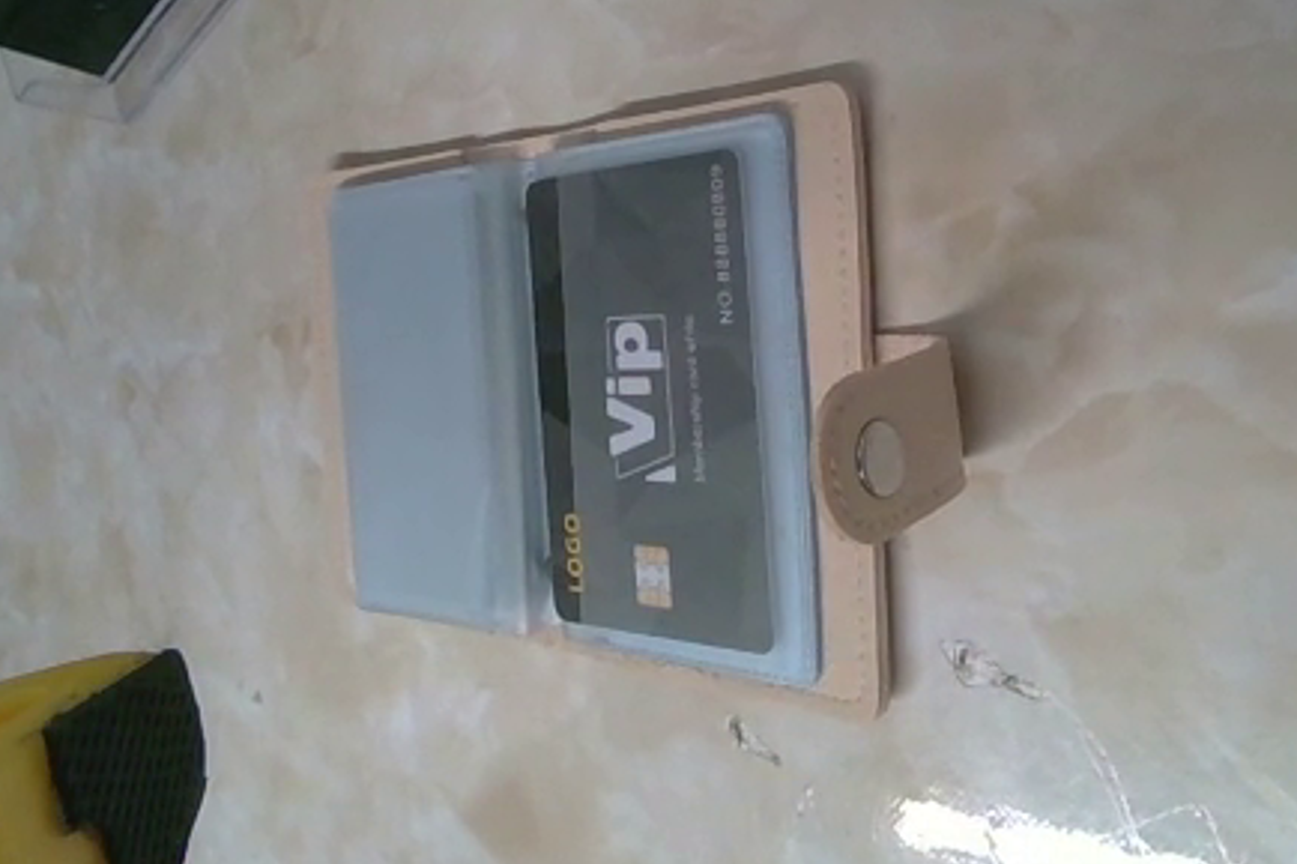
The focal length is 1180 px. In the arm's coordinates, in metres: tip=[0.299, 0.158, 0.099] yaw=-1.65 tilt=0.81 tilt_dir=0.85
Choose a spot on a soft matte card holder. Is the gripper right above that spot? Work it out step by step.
Soft matte card holder: at (419, 393)
Where the gripper would land: (1182, 520)
Offset right in the image ≈ -0.162 m
Offset up in the image ≈ 0.008 m
Image right, in the arm's axes = (cos(yaw), sin(yaw)) = (cos(-1.65), sin(-1.65)) = (-0.079, -0.997)
Image up, in the arm's axes = (-sin(yaw), cos(yaw)) = (0.997, -0.079)
Move = offset right × image right + offset up × image up = -0.162 × (-0.079, -0.997) + 0.008 × (0.997, -0.079) = (0.021, 0.161) m
Goal = tip + move = (0.299, 0.158) + (0.021, 0.161) = (0.320, 0.319) m
Length of the move = √(0.021² + 0.161²) = 0.162 m
Lined up (within 0.02 m)? 0.162 ≥ 0.02, so no
